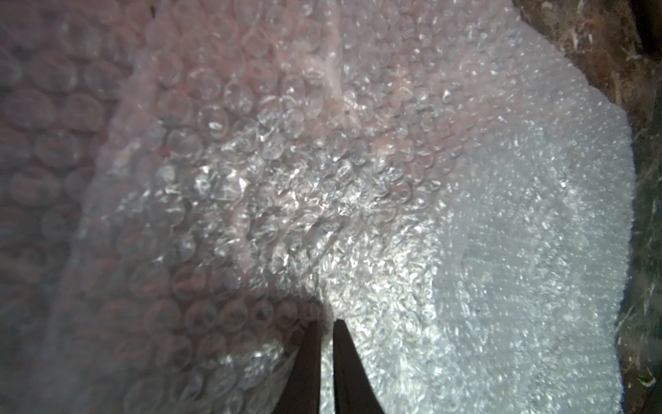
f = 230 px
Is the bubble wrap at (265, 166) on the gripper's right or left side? left
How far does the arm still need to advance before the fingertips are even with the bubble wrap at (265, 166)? 2.2 centimeters
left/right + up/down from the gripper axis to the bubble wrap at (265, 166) 2.3 centimeters left and 5.9 centimeters up
